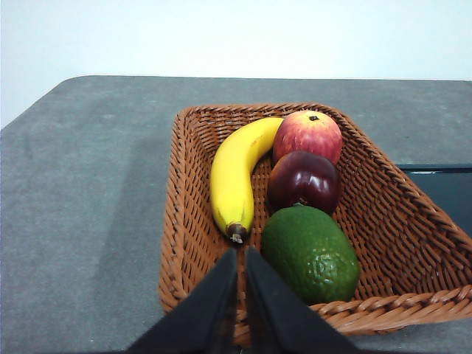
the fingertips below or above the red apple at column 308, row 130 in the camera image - below
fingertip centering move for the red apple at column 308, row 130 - 6.3 centimetres right, 0.1 centimetres up
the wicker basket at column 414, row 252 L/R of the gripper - right
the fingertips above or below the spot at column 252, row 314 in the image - above
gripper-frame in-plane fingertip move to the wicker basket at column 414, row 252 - 12.2 centimetres right, 6.3 centimetres down
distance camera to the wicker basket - 24.0 centimetres
